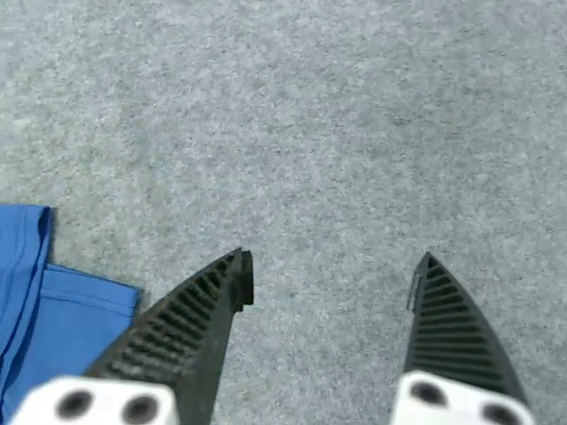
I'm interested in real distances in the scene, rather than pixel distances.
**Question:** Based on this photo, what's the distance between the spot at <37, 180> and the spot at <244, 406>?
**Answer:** 21.8 centimeters

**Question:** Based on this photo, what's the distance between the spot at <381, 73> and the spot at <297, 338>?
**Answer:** 20.4 centimeters

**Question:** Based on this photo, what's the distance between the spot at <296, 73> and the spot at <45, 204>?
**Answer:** 20.8 centimeters

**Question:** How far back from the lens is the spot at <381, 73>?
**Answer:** 30.5 centimeters

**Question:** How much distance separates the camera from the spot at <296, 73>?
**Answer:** 30.4 centimeters

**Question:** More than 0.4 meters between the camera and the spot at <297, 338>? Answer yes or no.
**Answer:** no

